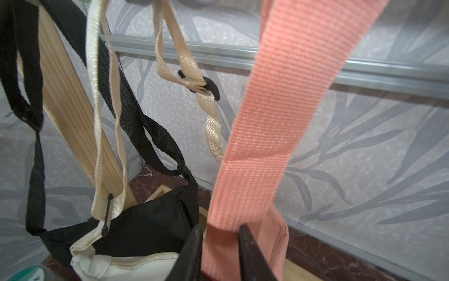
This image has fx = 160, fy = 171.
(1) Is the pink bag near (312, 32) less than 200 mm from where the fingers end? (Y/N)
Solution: Y
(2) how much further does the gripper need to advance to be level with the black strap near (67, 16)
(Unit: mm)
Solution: 85
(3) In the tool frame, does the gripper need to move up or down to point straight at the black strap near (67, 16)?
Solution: up
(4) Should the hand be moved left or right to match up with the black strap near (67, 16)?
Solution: left
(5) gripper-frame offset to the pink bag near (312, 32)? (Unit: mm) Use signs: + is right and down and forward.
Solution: 34, -95, 6
